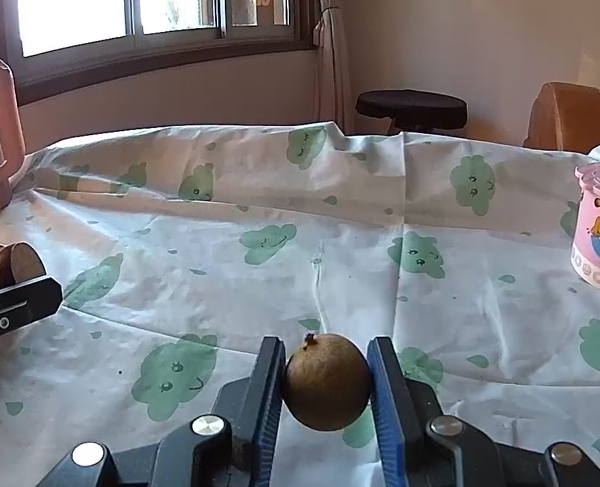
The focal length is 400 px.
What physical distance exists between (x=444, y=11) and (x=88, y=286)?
2.420 m

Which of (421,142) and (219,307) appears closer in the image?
(219,307)

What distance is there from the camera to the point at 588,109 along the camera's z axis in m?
1.000

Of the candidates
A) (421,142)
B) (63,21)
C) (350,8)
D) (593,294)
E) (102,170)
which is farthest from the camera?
(350,8)

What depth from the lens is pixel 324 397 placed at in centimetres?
10.1

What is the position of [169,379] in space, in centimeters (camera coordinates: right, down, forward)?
(-7.3, 7.5, 20.7)

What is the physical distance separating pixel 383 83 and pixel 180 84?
4.467ft

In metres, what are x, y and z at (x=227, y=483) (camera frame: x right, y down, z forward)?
(-0.015, 0.046, 0.066)

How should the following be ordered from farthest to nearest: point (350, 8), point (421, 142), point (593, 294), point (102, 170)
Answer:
point (350, 8)
point (102, 170)
point (421, 142)
point (593, 294)

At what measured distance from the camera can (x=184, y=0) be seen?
4.990ft

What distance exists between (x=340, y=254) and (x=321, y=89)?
2172 millimetres

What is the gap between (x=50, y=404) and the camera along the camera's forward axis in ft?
0.607

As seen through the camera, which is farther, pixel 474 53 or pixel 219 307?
pixel 474 53

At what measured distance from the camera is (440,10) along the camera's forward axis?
1985mm

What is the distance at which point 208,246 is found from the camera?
1.100ft

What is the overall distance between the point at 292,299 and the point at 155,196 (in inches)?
8.85

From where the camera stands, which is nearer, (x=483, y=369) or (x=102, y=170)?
(x=483, y=369)

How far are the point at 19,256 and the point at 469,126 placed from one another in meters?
2.452

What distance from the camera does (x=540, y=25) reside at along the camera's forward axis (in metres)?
1.708

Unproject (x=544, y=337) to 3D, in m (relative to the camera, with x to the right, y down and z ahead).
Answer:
(0.154, 0.060, 0.216)

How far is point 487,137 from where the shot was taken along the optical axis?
2.163 m

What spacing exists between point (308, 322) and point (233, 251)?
109 millimetres

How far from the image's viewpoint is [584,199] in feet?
0.839
